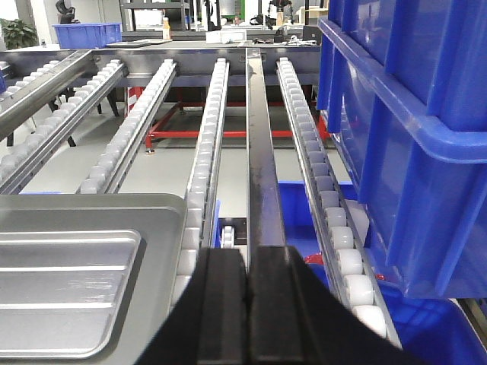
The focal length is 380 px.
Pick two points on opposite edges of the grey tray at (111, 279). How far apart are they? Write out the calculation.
Real span ≈ 14.1 cm
Endpoints: (26, 279), (174, 279)
Span in the image = 174 − 26 = 148 px
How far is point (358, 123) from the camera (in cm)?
49.6
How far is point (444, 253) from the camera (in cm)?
30.3
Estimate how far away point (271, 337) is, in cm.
7.5
